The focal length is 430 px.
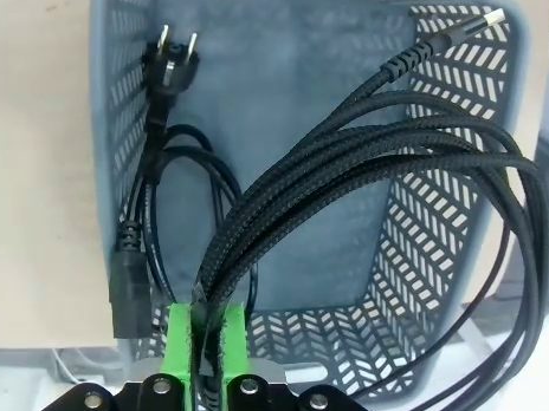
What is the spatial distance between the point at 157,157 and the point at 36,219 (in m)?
0.169

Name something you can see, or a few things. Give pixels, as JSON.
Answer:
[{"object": "power cord", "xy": [153, 223]}, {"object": "braided cable", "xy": [369, 148]}]

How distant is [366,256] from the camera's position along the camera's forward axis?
1.291ft

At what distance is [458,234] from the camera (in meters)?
0.268

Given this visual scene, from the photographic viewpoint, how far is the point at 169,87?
0.266 meters

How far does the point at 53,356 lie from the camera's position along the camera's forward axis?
1436mm

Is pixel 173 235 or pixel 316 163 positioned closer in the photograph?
pixel 316 163

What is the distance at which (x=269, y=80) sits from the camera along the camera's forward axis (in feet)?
1.019

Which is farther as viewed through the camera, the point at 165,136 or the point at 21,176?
the point at 21,176

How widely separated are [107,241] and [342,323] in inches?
9.94

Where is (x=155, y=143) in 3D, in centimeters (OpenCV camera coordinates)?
(-7.0, -3.7, 24.7)

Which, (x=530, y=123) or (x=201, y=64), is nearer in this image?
(x=201, y=64)

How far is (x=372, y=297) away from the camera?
15.56 inches

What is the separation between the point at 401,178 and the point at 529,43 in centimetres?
16.7

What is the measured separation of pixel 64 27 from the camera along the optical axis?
27.0 cm

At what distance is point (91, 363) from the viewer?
1.442m

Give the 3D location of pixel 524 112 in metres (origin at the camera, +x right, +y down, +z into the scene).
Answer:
(0.239, -0.090, 0.358)

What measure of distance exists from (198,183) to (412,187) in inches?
6.64
